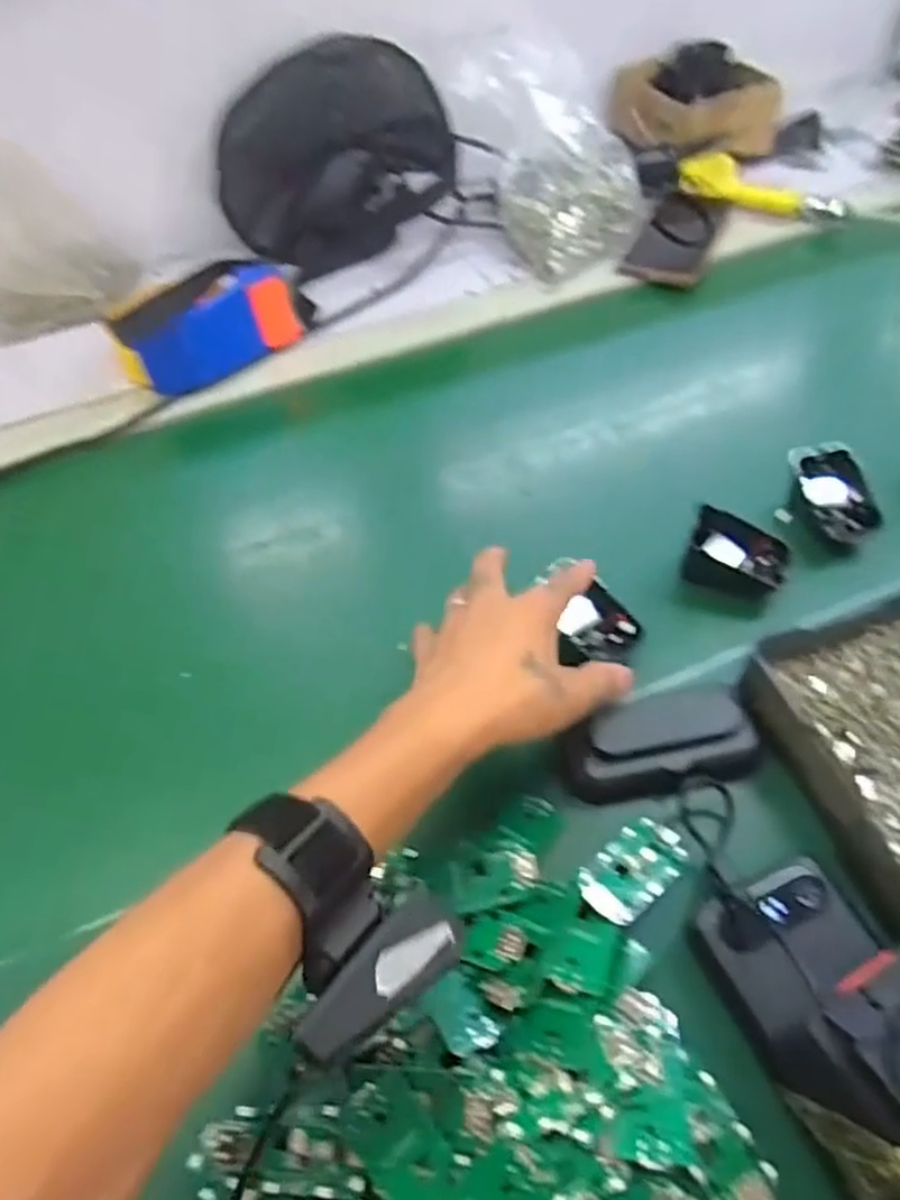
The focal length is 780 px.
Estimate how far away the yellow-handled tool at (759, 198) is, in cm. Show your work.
Edge pixels: (677, 168), (850, 210)
True size across the line of sight: about 18.7 cm
Apparent size = sqrt((850 - 677)^2 + (210 - 168)^2) = 178 px
Distance = focal length * true size / apparent size = 780 * 18.7 / 178 = 81.9 cm
